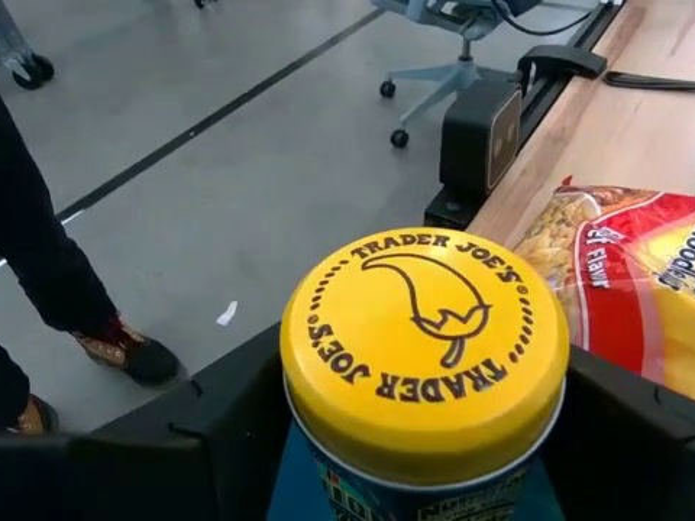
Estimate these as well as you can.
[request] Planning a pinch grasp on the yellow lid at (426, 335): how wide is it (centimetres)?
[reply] 4.4 centimetres
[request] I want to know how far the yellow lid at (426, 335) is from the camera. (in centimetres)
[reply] Around 7.3 centimetres.
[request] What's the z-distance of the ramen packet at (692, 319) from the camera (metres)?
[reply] I'd estimate 0.131 metres.
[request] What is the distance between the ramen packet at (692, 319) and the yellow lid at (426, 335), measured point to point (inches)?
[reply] Looks like 4.0 inches.
